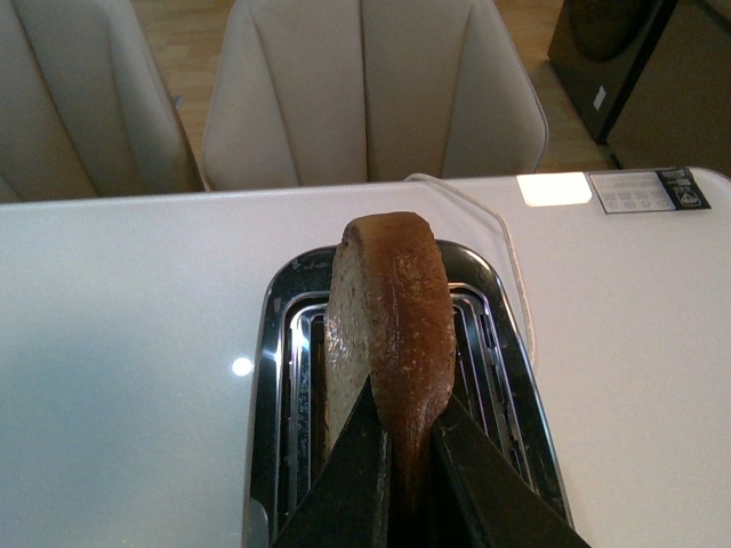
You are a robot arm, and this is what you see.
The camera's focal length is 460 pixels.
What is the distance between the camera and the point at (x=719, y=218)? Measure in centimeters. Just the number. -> 55.9
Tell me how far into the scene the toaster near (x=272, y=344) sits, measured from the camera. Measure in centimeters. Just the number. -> 26.5
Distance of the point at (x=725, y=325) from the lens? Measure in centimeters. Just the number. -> 47.7
